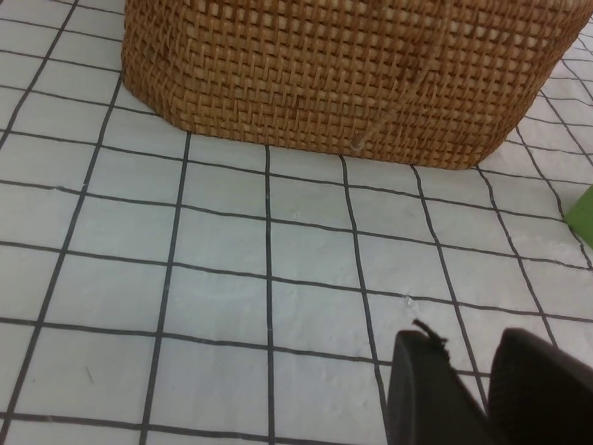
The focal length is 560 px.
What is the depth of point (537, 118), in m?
0.434
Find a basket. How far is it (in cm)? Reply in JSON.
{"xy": [343, 73], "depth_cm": 30.9}
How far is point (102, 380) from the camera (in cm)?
21.3
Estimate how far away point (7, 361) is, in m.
0.211
